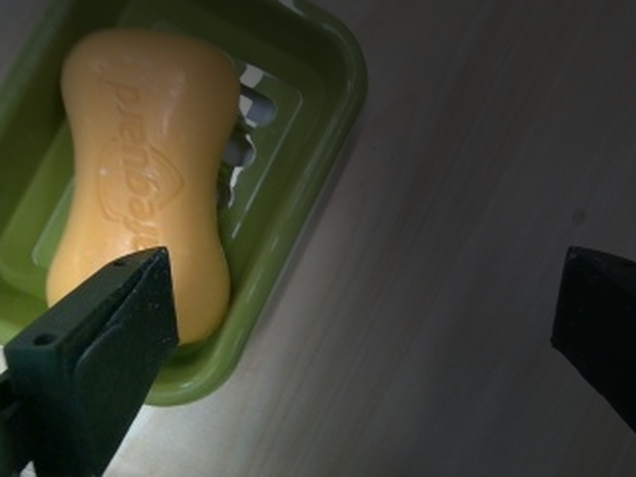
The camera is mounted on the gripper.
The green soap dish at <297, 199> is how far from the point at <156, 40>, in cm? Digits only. 6.1
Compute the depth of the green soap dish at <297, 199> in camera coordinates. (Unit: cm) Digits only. 13.1
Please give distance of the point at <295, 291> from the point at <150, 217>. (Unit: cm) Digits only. 6.5
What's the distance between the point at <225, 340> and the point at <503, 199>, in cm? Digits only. 12.4
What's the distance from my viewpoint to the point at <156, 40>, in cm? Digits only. 12.2
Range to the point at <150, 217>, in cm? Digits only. 11.7
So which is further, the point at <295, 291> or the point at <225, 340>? point at <295, 291>
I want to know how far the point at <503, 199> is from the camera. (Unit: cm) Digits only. 17.7
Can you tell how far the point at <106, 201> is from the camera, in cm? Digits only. 11.7
